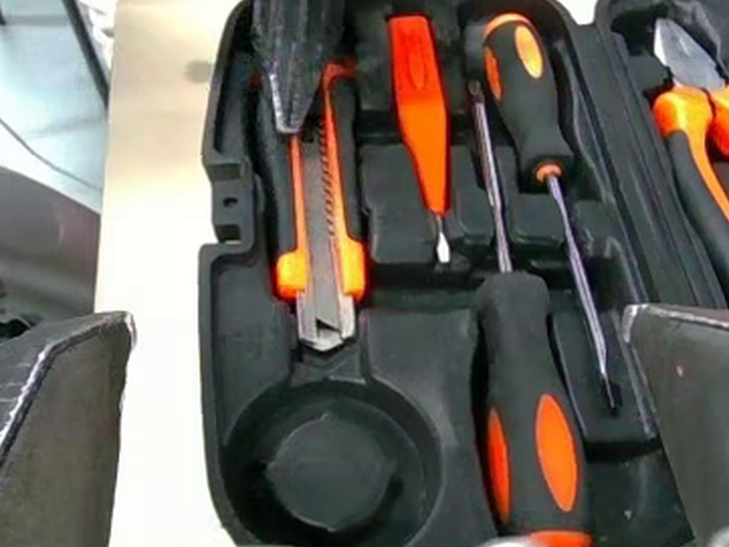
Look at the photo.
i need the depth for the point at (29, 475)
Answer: around 2.5 in
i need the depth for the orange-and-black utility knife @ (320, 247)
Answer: around 9.8 in
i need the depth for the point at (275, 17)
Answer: around 10.7 in
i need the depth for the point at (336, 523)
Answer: around 7.9 in
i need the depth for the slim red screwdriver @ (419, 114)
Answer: around 11.4 in
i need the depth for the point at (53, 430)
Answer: around 2.7 in
